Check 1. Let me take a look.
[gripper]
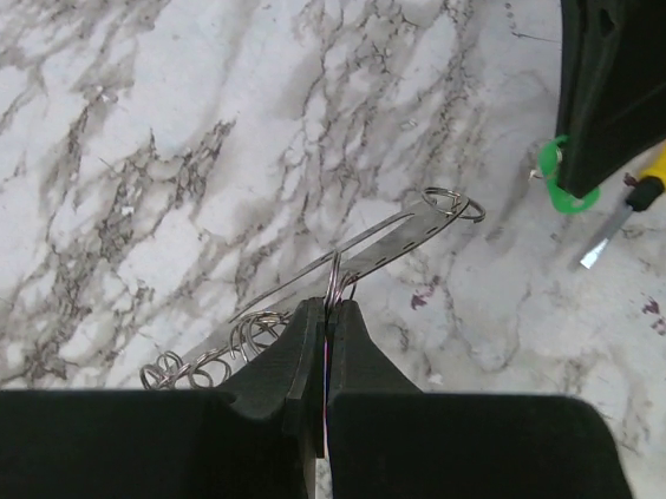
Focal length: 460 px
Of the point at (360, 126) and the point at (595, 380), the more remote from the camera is the point at (360, 126).
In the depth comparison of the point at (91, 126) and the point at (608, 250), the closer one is the point at (608, 250).
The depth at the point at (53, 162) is 32cm.
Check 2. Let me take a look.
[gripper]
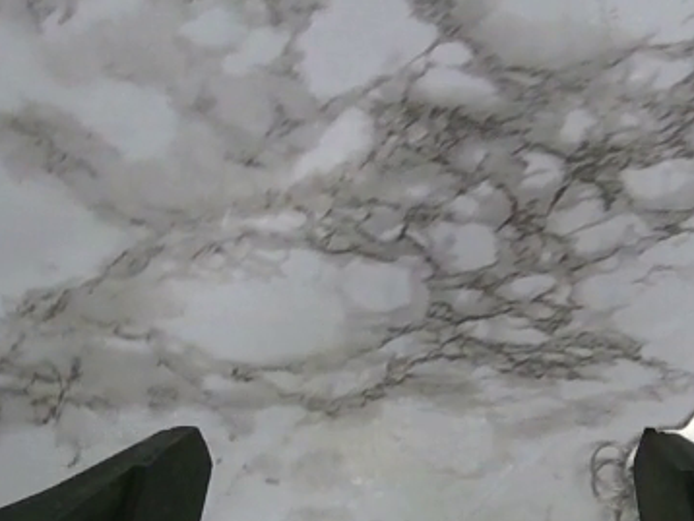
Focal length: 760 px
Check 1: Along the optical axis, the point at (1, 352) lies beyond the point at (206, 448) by 26cm.
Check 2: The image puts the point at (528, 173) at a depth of 33cm.
